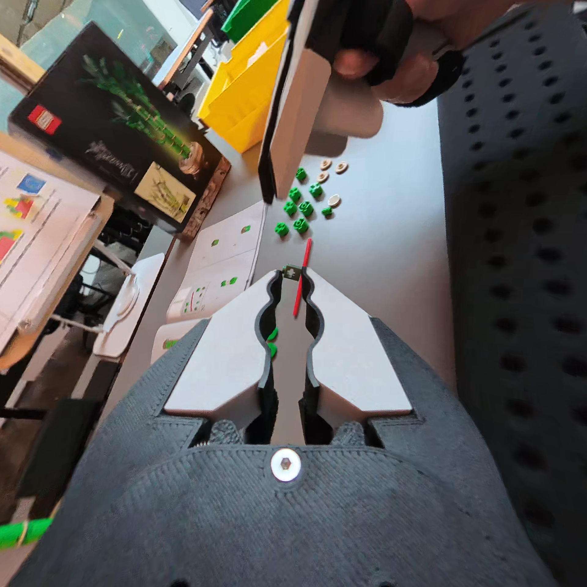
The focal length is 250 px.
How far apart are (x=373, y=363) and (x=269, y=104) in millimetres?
506

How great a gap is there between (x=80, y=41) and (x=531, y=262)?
577 mm

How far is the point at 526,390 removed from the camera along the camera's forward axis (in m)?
0.124

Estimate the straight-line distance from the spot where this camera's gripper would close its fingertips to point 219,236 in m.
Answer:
0.315

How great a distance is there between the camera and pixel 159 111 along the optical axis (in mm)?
419

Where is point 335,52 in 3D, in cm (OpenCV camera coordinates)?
(1.9, -11.1, 11.4)

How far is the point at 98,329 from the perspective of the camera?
19.88 inches

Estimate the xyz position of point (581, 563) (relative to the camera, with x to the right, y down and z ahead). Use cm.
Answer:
(11.2, 10.5, 9.6)

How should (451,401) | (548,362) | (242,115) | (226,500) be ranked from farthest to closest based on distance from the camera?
(242,115)
(548,362)
(451,401)
(226,500)

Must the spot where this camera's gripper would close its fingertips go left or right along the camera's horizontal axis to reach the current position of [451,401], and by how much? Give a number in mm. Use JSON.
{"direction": "right", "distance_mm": 43}

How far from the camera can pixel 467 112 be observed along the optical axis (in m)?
0.214

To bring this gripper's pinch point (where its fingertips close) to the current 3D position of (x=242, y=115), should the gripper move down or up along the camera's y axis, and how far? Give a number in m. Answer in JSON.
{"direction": "up", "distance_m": 0.311}

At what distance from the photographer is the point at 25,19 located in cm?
316.1

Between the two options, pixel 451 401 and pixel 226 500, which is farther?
pixel 451 401

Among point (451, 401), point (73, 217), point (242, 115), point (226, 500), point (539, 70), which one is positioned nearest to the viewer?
point (226, 500)

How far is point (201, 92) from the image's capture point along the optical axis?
4393 millimetres

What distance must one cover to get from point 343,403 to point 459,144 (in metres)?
0.244

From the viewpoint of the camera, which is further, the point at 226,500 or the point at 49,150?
the point at 49,150

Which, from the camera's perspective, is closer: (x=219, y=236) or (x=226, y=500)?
(x=226, y=500)

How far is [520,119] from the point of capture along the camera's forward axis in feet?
0.605

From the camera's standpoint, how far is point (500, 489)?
0.163 feet

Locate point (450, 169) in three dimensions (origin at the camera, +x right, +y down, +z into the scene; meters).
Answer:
(0.130, -0.103, 0.205)

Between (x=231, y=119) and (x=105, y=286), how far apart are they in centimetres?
347.3

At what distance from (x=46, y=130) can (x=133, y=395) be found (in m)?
0.448

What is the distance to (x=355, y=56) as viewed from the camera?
120mm

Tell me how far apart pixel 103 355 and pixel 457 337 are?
60.6cm

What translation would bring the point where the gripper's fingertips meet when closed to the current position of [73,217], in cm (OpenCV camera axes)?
(-36.3, -11.1, 25.4)
